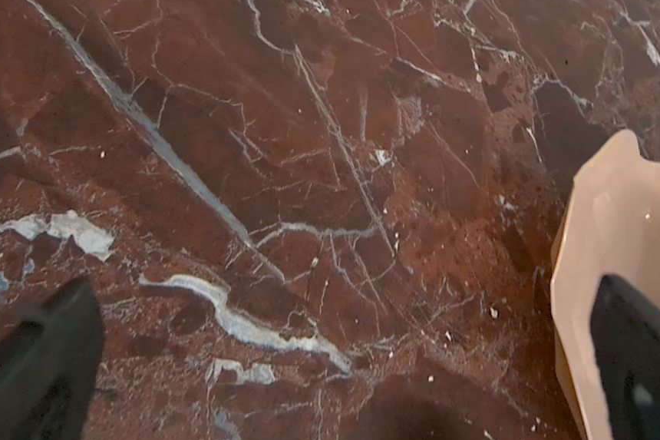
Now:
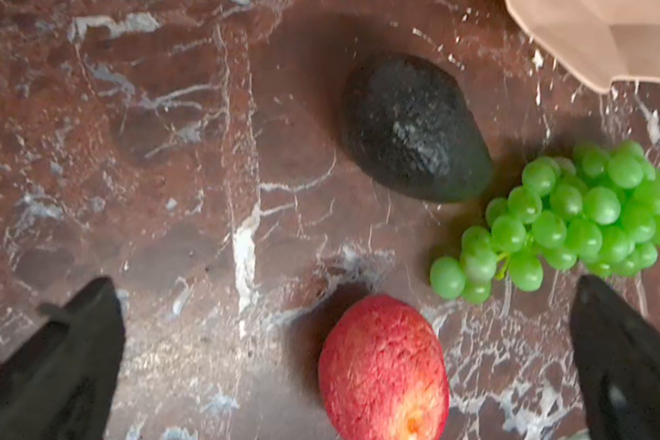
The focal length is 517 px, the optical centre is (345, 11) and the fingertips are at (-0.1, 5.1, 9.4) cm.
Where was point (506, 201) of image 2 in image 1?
out of view
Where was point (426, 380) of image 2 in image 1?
out of view
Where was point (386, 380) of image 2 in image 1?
out of view
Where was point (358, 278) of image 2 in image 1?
out of view
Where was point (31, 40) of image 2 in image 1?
[179, 373]
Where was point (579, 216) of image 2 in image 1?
out of view
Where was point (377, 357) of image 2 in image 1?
out of view
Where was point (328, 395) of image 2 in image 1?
out of view
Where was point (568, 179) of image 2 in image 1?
out of view
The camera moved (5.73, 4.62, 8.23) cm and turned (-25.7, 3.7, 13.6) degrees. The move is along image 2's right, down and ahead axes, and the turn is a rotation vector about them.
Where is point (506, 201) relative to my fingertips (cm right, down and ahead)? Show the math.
Same point in image 1: out of view, so can't triangulate
Depth ≈ 30.6 cm
Right of the camera ≈ 9.5 cm
Down from the camera ≈ 10.5 cm
From the fingertips = (right, down, depth) - fingertips = (9.5, 10.5, 30.6) - (-0.1, 5.1, 9.4) = (9.6, 5.4, 21.2) cm
Between the fingers? no
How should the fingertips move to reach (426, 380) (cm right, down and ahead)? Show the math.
Same point in image 1: out of view, so can't triangulate
Depth ≈ 22.1 cm
Right of the camera ≈ 3.5 cm
Down from the camera ≈ 14.7 cm
From the fingertips = (right, down, depth) - fingertips = (3.5, 14.7, 22.1) - (-0.1, 5.1, 9.4) = (3.6, 9.6, 12.7) cm
Between the fingers? no
